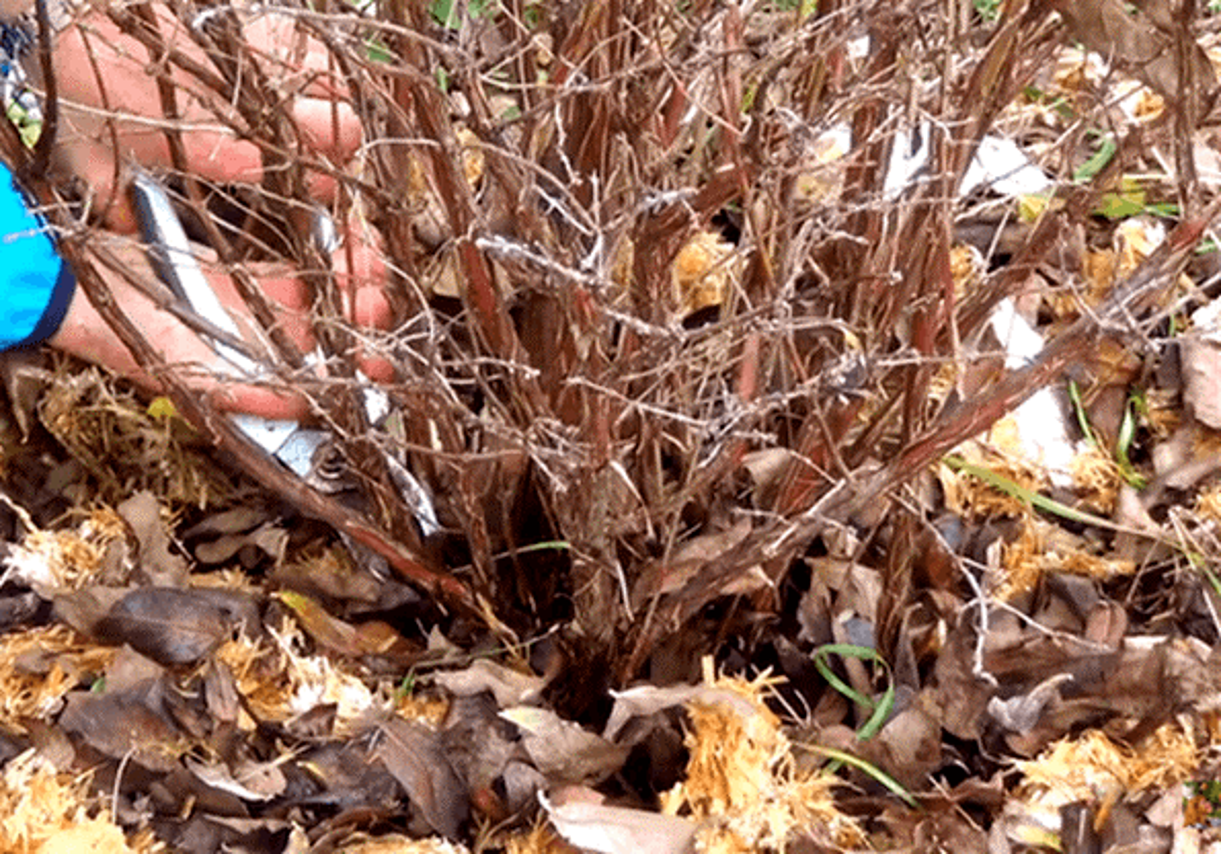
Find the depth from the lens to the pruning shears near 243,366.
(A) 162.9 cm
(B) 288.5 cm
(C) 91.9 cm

(C)

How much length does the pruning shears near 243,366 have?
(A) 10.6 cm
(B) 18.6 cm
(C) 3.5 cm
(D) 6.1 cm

(B)

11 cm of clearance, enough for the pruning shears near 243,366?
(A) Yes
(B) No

(A)

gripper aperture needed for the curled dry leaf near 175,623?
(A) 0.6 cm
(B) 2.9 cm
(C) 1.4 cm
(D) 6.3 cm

(B)

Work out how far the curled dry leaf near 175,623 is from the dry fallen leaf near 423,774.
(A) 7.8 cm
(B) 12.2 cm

(B)

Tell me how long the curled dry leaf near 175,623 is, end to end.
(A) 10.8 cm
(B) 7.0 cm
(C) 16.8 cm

(B)

